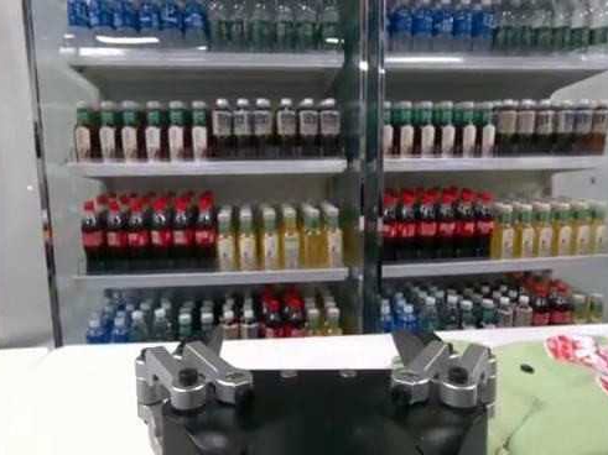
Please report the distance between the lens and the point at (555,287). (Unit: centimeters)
About 157.8 cm
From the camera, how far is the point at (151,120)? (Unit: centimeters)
About 127.6 cm
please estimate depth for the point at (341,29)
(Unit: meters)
About 1.349 m
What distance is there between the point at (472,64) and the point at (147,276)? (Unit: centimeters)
About 129.5 cm
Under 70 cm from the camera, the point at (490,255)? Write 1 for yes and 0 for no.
0
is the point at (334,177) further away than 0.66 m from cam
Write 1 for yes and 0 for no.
1
